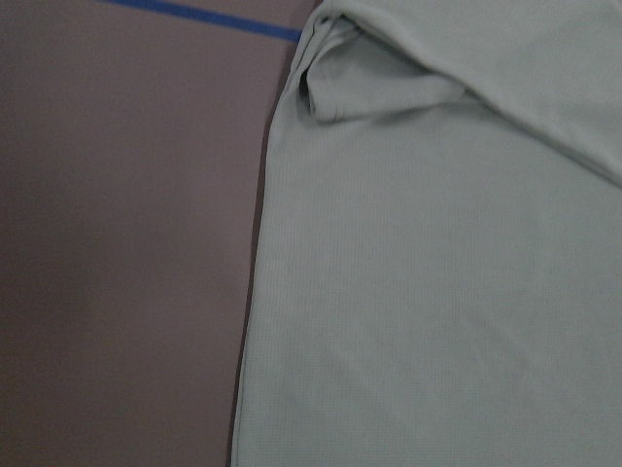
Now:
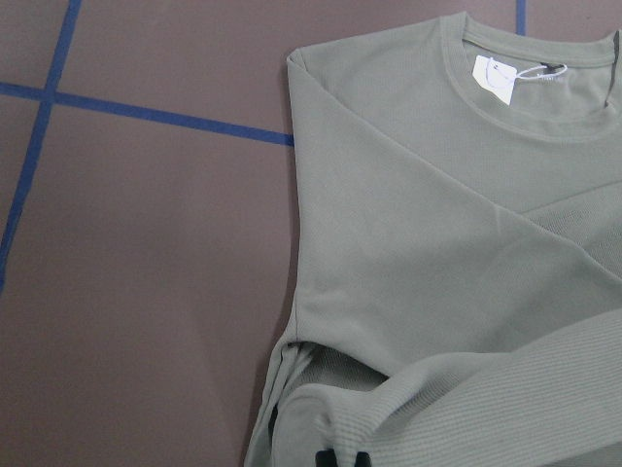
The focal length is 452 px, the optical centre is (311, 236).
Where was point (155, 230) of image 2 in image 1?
[127, 127]
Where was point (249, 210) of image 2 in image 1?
[240, 108]
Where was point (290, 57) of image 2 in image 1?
out of view
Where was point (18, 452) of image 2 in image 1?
out of view
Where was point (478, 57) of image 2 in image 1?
out of view
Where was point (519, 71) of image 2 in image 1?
out of view
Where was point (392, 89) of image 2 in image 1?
out of view
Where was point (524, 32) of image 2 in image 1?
out of view
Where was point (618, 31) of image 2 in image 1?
out of view
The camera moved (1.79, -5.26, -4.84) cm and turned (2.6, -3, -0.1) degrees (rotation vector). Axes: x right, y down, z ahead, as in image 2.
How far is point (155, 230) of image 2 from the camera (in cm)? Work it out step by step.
Same point in image 1: (127, 127)
Lens distortion: small
Without the rotation = (127, 127) rotated by (-2.6, 3, 0.1) degrees = (156, 150)
Shift in y = 150 - 230 = -80 px
Pixels from centre = 150 - 236 = -86 px
Depth = (focal length * move down - pixels from centre * move ahead) / shift = (452 * (-5.26) - (-86) * (-4.84)) / (-80) = (-2377.52 - 416.24) / (-80) = -2793.76 / (-80) = 34.9 cm
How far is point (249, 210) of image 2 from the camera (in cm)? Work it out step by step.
Same point in image 1: (240, 108)
Lens distortion: small
Without the rotation = (240, 108) rotated by (-2.6, 3, 0.1) degrees = (265, 131)
Shift in y = 131 - 210 = -79 px
Pixels from centre = 131 - 236 = -105 px
Depth = (focal length * move down - pixels from centre * move ahead) / shift = (452 * (-5.26) - (-105) * (-4.84)) / (-79) = (-2377.52 - 508.2) / (-79) = -2885.72 / (-79) = 36.5 cm
